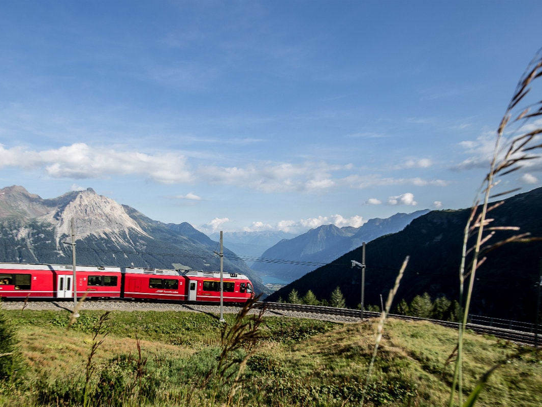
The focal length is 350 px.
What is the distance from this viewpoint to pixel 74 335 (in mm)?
21777

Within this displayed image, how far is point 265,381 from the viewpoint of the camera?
9.21 metres

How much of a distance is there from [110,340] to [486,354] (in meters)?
18.8

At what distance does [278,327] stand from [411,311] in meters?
20.6

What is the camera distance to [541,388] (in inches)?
453

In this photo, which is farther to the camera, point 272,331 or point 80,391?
point 272,331

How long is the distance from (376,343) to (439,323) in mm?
34860

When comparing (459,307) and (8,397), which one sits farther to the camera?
(8,397)

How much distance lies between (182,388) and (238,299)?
30333 millimetres

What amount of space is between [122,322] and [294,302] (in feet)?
81.0

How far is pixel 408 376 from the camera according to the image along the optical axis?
474 inches

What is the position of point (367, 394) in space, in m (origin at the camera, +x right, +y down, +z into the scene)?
(2.78, 5.76, 11.14)

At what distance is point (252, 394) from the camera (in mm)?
5780

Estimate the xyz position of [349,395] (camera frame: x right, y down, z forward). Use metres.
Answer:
(1.95, 5.01, 9.57)

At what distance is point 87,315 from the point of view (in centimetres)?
2584

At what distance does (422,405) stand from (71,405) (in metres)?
8.79

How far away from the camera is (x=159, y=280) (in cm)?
3410

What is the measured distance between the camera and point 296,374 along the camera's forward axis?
12297 millimetres

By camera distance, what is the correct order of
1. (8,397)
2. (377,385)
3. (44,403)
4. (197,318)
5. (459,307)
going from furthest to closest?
(197,318)
(377,385)
(44,403)
(8,397)
(459,307)

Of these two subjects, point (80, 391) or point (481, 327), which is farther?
point (481, 327)

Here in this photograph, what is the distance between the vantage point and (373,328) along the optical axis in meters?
22.8

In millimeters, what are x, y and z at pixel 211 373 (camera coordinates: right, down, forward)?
(-488, 1353, 2761)

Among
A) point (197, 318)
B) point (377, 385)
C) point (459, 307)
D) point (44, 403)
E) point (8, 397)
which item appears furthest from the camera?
point (197, 318)
